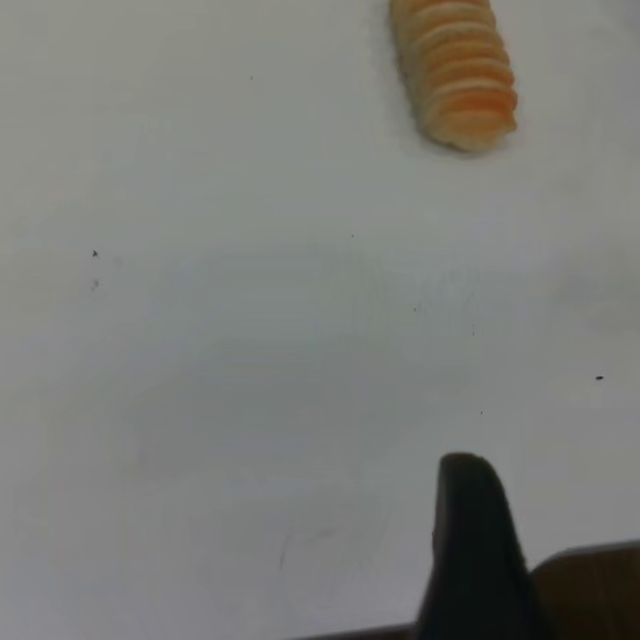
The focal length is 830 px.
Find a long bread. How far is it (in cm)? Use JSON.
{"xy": [455, 63], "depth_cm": 51.0}
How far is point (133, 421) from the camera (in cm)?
44.6
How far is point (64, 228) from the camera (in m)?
0.50
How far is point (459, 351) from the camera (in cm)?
46.6
